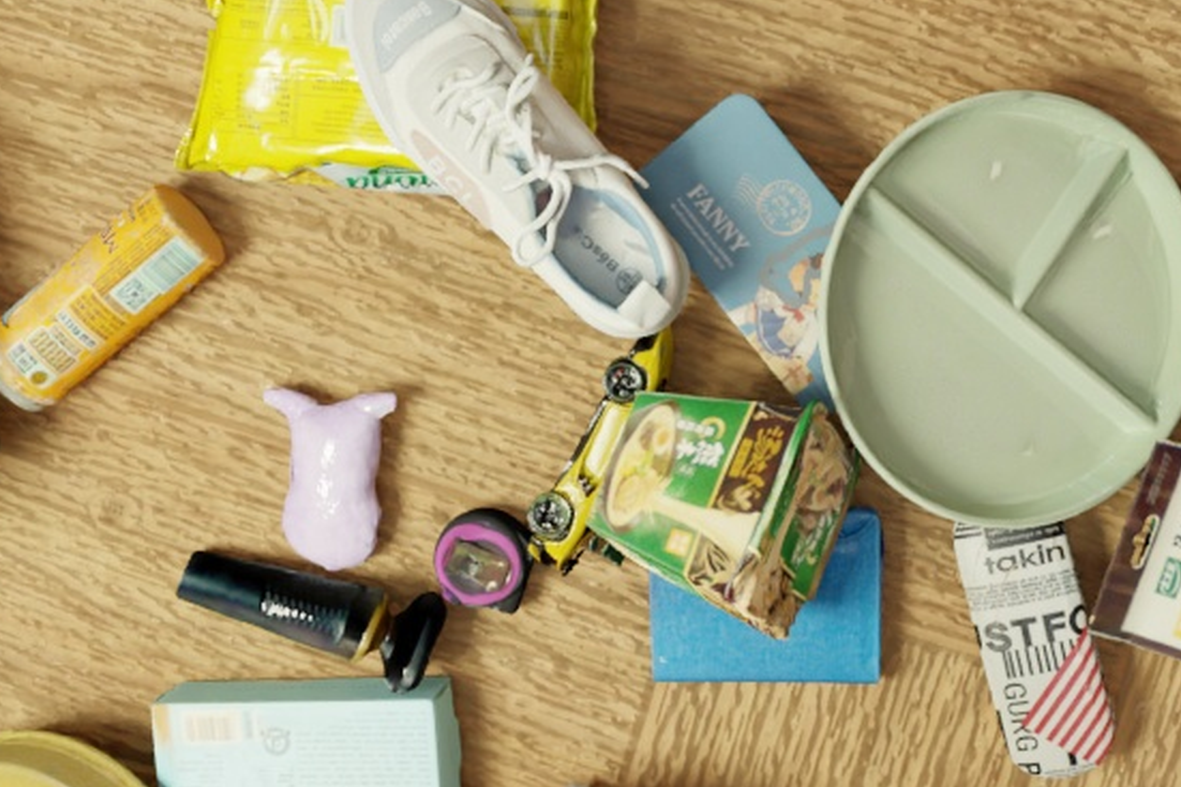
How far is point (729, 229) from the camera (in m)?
1.042
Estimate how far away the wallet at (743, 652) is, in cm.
111.1
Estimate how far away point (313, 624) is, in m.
1.111
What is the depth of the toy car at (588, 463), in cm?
109.3
